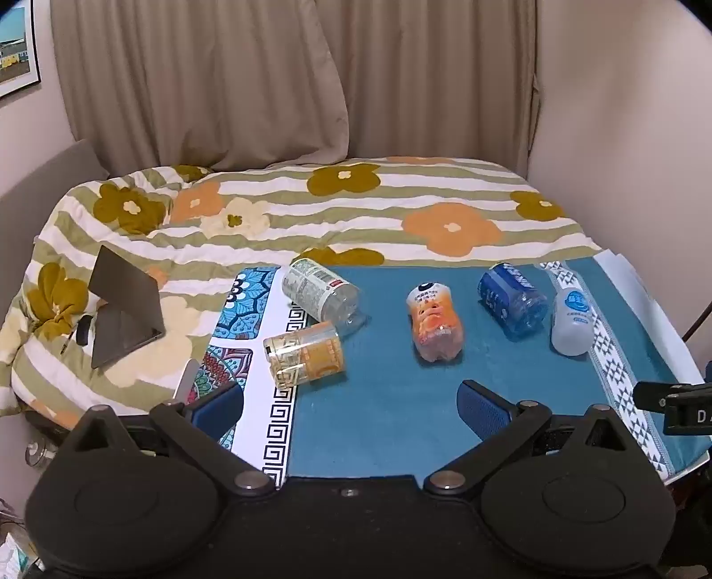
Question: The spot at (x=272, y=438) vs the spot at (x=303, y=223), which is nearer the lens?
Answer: spot at (x=272, y=438)

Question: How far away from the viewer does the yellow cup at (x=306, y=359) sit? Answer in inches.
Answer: 13.4

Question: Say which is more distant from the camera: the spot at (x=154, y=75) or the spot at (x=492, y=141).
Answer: spot at (x=492, y=141)

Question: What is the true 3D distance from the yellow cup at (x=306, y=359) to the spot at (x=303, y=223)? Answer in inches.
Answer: 28.7

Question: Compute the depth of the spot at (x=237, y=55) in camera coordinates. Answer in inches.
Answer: 39.6

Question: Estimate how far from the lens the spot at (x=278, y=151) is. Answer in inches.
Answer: 53.5

